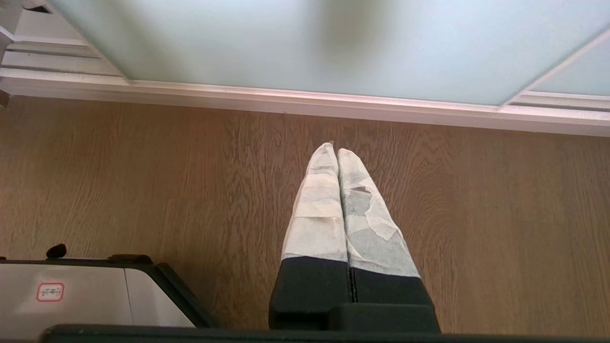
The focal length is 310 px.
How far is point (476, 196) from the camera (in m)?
0.734
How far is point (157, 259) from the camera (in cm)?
67.7
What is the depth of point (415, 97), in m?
0.660
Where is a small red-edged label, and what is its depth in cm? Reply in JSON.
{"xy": [49, 293], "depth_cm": 41.3}
